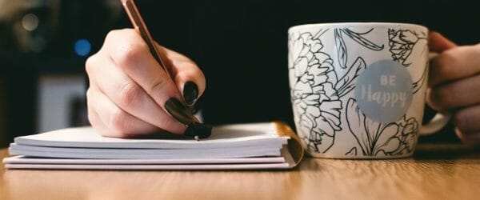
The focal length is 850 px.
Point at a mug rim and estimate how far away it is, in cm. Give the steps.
Location: (354, 25)
Opposite edges: (288, 30), (426, 26)
Size in pixels = √((426 - 288)² + (30 - 26)²) = 138 px
True size ≈ 8.5 cm
Depth = focal length · true size / size in pixels = 850 · 8.5 / 138 = 52.4 cm
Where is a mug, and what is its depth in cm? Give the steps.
Location: (360, 88)
Opposite edges: (288, 51), (440, 128)
Size in pixels = √((440 - 288)² + (128 - 51)²) = 170 px
True size ≈ 10.7 cm
Depth = focal length · true size / size in pixels = 850 · 10.7 / 170 = 53.5 cm
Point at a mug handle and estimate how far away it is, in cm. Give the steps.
Location: (438, 117)
Opposite edges: (435, 132), (436, 53)
Size in pixels = √((436 - 435)² + (132 - 53)²) = 79 px
True size ≈ 5.6 cm
Depth = focal length · true size / size in pixels = 850 · 5.6 / 79 = 60.3 cm
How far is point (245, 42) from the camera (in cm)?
80.1
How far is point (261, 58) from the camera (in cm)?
79.7
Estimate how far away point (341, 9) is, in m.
0.780
